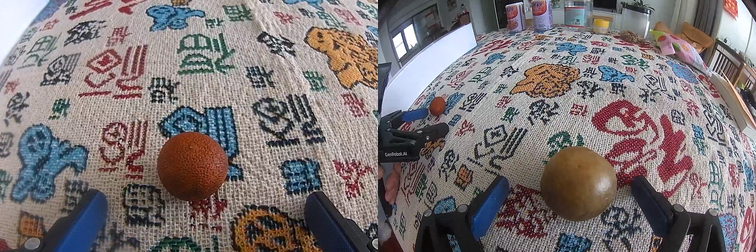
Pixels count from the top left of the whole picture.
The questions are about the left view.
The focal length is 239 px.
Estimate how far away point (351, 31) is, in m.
0.21
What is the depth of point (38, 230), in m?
0.10
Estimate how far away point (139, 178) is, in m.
0.12
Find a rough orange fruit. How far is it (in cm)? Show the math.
Position in the image: (192, 165)
Edge pixels: (167, 141), (216, 190)
Size in the image = √((216 - 167)² + (190 - 141)²) = 69 px
Real size ≈ 3.0 cm
Distance = focal length × real size / size in the image = 239 × 3.0 / 69 = 10.4 cm
